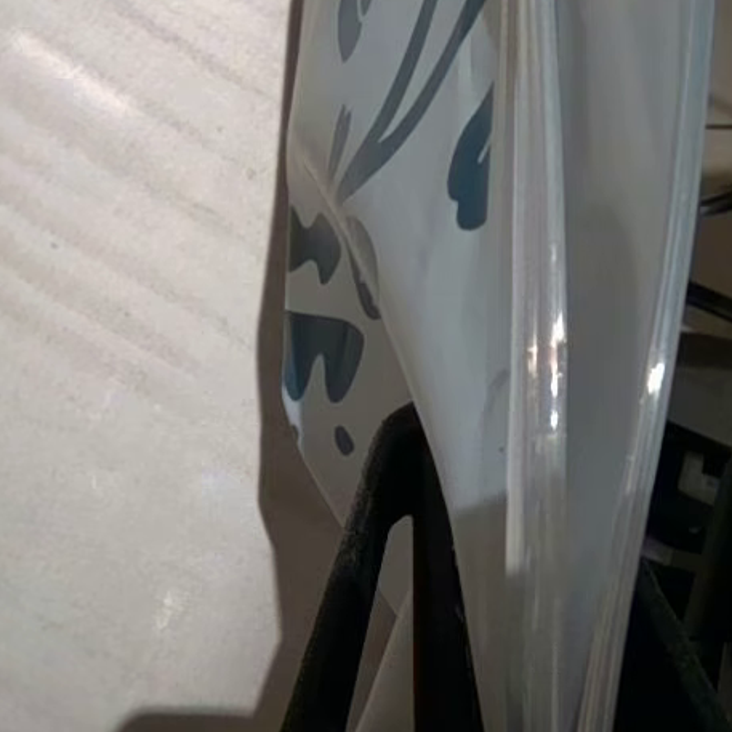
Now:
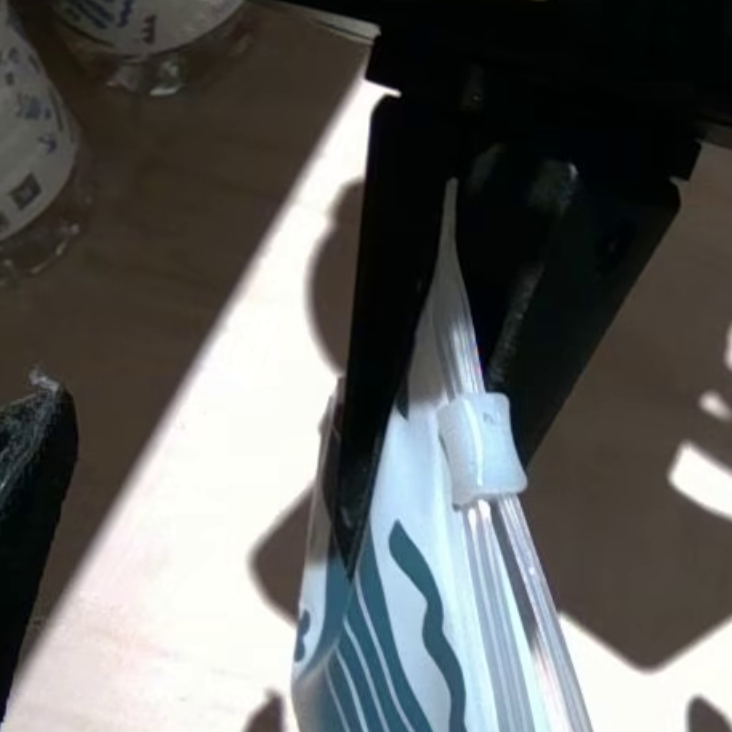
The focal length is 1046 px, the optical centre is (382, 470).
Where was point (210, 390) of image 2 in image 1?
out of view
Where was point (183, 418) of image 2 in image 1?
out of view
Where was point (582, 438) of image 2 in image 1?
out of view
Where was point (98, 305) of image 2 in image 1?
out of view
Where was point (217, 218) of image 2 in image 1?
out of view
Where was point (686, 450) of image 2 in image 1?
out of view
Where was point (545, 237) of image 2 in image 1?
out of view
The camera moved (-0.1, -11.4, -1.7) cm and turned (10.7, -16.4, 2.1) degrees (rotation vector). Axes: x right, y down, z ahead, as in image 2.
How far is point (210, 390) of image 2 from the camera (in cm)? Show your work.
Same point in image 1: out of view, so can't triangulate
Depth by eye: about 30.6 cm
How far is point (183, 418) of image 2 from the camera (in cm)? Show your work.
Same point in image 1: out of view, so can't triangulate
Depth by eye: about 30.3 cm
